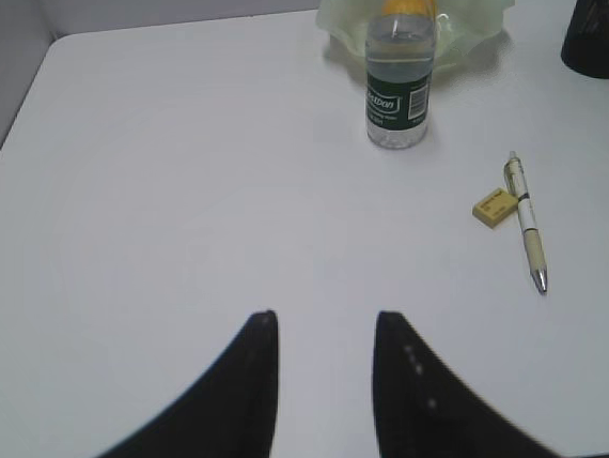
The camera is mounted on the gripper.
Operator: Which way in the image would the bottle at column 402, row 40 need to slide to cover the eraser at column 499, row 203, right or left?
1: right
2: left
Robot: 1
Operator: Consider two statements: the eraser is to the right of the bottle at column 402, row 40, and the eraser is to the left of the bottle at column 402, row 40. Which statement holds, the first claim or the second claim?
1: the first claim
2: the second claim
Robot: 1
